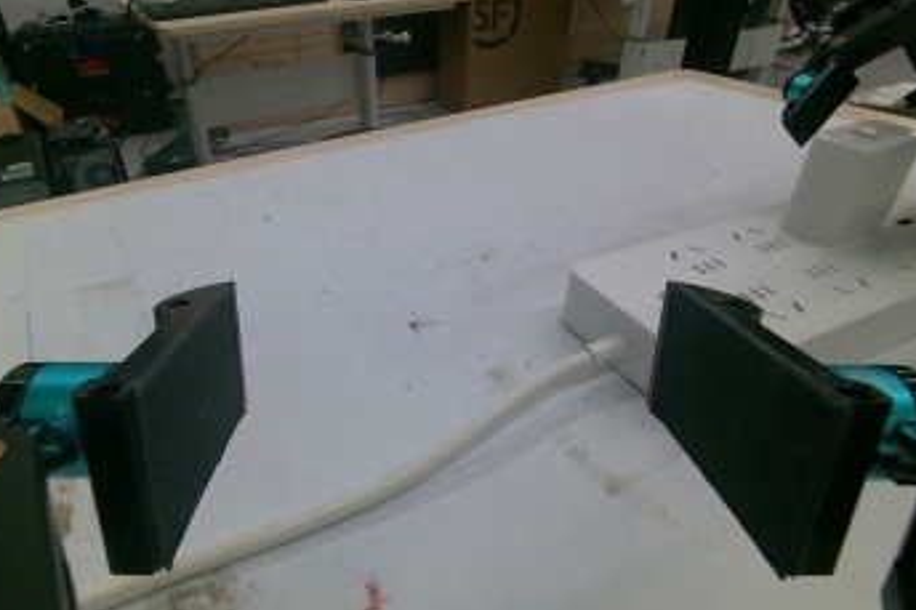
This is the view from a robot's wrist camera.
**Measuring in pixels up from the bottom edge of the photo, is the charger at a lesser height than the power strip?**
no

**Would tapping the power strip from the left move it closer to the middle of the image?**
no

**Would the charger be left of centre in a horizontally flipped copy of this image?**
yes

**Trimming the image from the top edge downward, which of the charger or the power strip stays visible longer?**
the power strip

